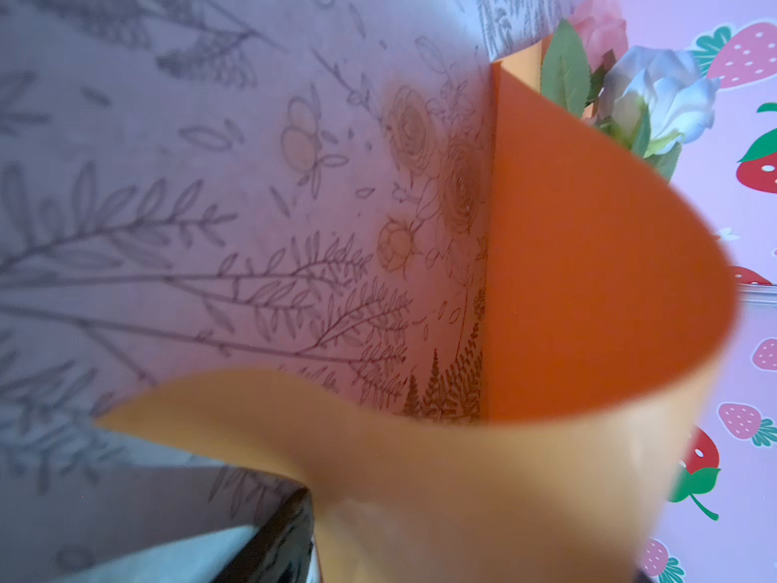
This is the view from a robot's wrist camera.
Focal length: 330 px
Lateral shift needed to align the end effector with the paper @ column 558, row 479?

Right by 3.2 cm.

